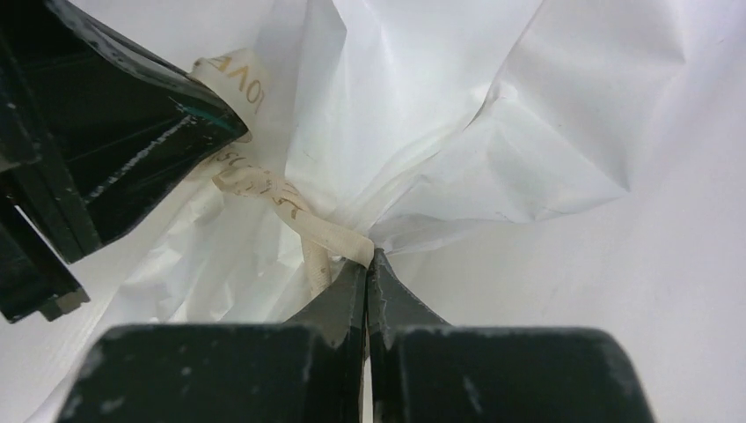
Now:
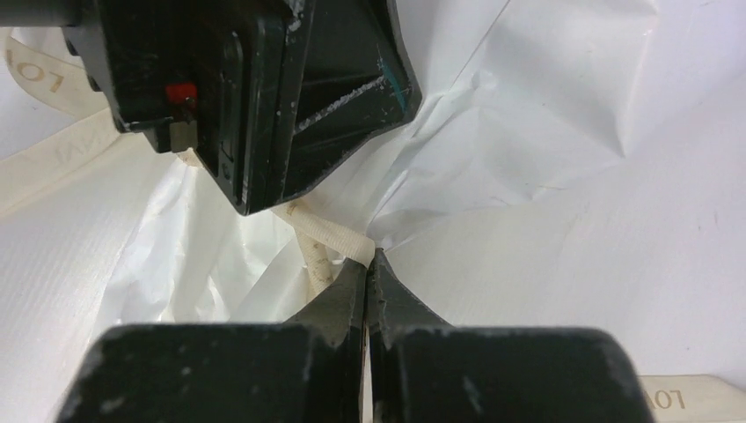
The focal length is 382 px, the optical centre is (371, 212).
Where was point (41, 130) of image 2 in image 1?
hidden
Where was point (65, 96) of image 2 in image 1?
hidden
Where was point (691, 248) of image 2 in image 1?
[651, 316]
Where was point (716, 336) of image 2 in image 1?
[669, 390]
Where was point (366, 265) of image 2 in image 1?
on the gripper
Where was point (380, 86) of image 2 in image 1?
moved
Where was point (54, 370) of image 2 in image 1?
hidden
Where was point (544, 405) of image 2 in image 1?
on the gripper
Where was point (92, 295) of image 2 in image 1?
hidden
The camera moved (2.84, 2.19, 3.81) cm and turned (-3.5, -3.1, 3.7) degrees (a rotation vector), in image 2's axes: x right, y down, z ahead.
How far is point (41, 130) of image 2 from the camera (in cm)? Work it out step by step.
In image 1: hidden, so can't triangulate
Depth ≈ 18.1 cm
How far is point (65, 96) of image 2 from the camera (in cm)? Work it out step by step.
In image 1: hidden, so can't triangulate
Depth ≈ 18.2 cm
